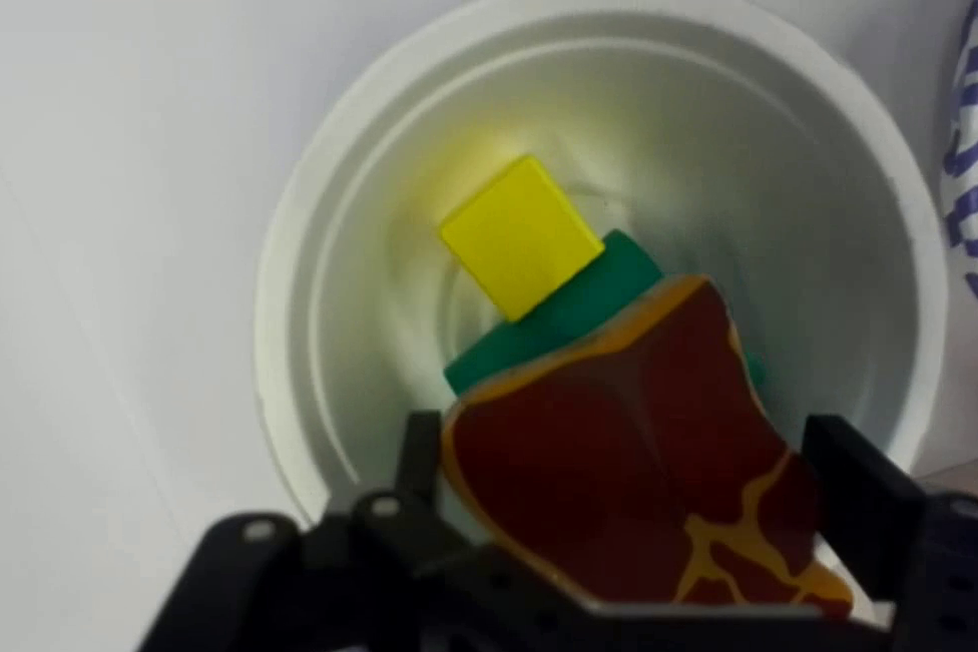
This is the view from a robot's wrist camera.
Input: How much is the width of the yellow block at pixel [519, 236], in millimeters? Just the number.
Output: 31
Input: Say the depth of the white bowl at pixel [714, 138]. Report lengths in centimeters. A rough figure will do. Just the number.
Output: 18
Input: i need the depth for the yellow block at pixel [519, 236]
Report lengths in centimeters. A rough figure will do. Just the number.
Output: 19
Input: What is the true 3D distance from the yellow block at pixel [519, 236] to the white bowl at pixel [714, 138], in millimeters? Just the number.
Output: 54
